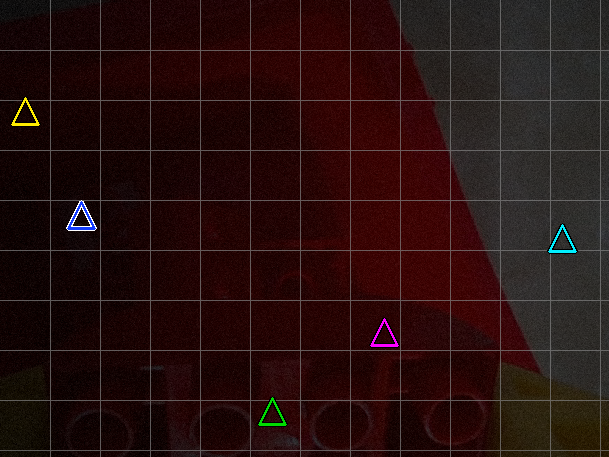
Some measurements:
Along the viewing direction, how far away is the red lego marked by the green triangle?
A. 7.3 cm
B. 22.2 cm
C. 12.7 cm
A
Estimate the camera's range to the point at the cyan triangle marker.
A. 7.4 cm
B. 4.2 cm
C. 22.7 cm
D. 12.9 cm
C
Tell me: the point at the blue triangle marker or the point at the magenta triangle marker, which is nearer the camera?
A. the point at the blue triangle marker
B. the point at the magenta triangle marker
B
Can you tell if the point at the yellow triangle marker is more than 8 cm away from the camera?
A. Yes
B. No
A
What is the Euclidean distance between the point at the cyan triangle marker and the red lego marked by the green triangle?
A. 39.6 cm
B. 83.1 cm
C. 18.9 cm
C
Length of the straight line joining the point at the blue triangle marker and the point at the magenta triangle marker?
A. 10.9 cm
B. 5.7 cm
A
